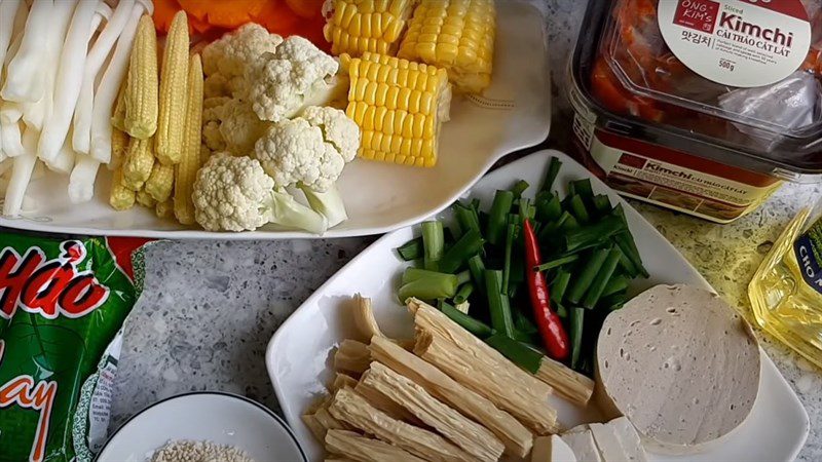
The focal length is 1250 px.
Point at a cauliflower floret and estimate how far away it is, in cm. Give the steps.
Position in the image: (246, 198)
Opposite edges: (194, 182), (327, 225)
Apparent size = sqrt((327 - 194)^2 + (225 - 182)^2) = 140 px
Actual size ≈ 7.0 cm
Depth = focal length * actual size / apparent size = 1250 * 7.0 / 140 = 62.5 cm
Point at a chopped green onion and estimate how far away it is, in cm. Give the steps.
Position in the image: (498, 303)
Opposite edges: (490, 270), (506, 335)
Apparent size = sqrt((506 - 490)^2 + (335 - 270)^2) = 67 px
Actual size ≈ 3.4 cm
Depth = focal length * actual size / apparent size = 1250 * 3.4 / 67 = 63.4 cm
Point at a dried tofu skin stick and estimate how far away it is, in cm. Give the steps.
Position in the image: (455, 394)
Opposite edges: (371, 339), (531, 444)
Apparent size = sqrt((531 - 371)^2 + (444 - 339)^2) = 191 px
Actual size ≈ 9.5 cm
Depth = focal length * actual size / apparent size = 1250 * 9.5 / 191 = 62.2 cm
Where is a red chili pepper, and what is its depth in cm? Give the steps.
Position in the image: (544, 301)
Opposite edges: (525, 220), (559, 359)
Apparent size = sqrt((559 - 525)^2 + (359 - 220)^2) = 143 px
Actual size ≈ 7.4 cm
Depth = focal length * actual size / apparent size = 1250 * 7.4 / 143 = 64.7 cm
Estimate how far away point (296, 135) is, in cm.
62.5
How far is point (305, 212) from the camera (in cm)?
64.2
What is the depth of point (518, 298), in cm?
66.2
